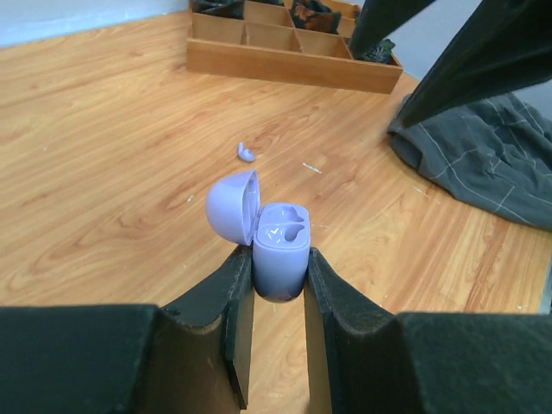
The camera depth at the spot at (53,51) is 0.462 m.
The camera depth at the spot at (38,157) is 0.345 m.
The camera depth at the spot at (135,122) is 0.409 m.
The camera depth at the spot at (368,172) is 0.442 m.
The camera depth at the spot at (52,174) is 0.335 m.
The camera depth at the spot at (385,72) is 0.554 m.
The camera depth at the spot at (199,215) is 0.342 m.
As the crow flies, the spot at (199,215) to the spot at (385,72) is 0.404 m.
